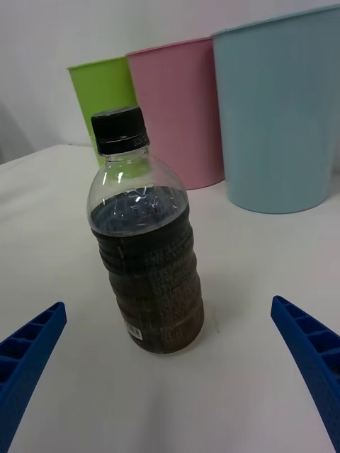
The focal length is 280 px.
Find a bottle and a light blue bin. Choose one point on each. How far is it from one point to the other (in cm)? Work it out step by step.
Bottle: at (146, 233), depth ≈ 16.5 cm
Light blue bin: at (280, 114), depth ≈ 31.0 cm
Difference in the image plane ≈ 19.1 cm
Depth difference = 31.0 - 16.5 = 14.5 cm
Total distance = √(difference in the image plane² + depth difference²) = √(19.1² + 14.5²) = 24.0 cm
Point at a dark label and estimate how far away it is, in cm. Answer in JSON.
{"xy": [151, 297], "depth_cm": 19.1}
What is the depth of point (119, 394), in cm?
20.4
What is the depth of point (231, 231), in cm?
36.1
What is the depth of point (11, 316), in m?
0.29
